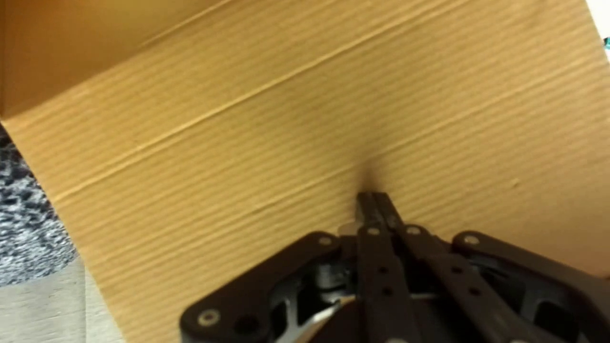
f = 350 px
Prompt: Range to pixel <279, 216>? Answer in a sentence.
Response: Measured from the camera, pixel <279, 216> is 178 mm away.

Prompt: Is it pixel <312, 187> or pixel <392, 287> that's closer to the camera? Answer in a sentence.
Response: Between pixel <312, 187> and pixel <392, 287>, the one that comes first in depth is pixel <392, 287>.

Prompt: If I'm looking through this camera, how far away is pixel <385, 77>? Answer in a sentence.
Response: Measured from the camera, pixel <385, 77> is 165 mm away.

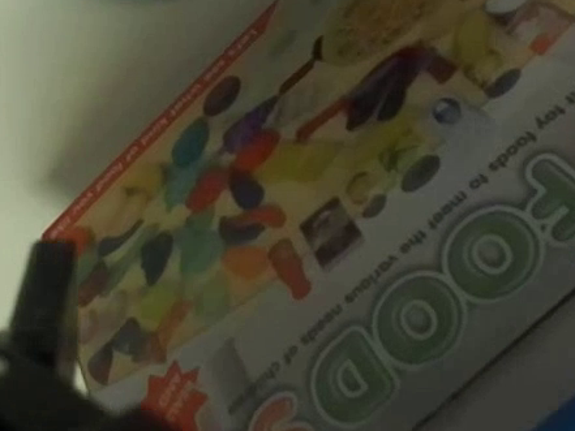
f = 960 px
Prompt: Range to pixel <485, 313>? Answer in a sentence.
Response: Measured from the camera, pixel <485, 313> is 217 mm away.

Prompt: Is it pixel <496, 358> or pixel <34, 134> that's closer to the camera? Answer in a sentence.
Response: Between pixel <496, 358> and pixel <34, 134>, the one that comes first in depth is pixel <496, 358>.

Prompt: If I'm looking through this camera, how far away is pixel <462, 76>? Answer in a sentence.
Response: Measured from the camera, pixel <462, 76> is 255 mm away.

